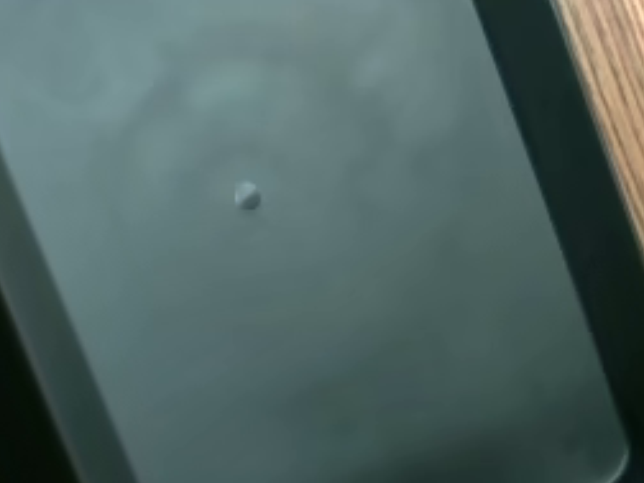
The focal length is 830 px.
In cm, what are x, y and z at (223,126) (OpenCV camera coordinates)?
(-3.0, -3.5, 25.7)

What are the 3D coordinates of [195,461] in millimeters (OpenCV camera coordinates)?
(-40, 70, 261)

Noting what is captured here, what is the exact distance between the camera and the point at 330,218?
0.26 metres

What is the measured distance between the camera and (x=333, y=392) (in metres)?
0.26

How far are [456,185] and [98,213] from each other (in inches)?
4.36

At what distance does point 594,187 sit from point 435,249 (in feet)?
0.17

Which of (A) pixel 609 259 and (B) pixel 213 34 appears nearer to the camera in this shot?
(A) pixel 609 259

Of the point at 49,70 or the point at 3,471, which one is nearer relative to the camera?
the point at 3,471

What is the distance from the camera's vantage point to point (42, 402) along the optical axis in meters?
0.26

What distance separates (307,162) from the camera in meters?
0.26

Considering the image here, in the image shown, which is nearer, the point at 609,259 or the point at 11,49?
the point at 609,259

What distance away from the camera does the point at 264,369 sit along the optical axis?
25.9 cm

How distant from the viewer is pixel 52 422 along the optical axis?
260 millimetres

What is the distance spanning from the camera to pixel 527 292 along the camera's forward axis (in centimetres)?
25.5

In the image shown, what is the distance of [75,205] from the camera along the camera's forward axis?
260mm

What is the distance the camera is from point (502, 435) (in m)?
0.26

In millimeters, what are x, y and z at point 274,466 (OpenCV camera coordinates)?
(-15, 72, 260)

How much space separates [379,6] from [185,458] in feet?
0.50

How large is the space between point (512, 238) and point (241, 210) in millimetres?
83

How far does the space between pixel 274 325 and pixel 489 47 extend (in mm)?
106

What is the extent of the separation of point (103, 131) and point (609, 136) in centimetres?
15.4
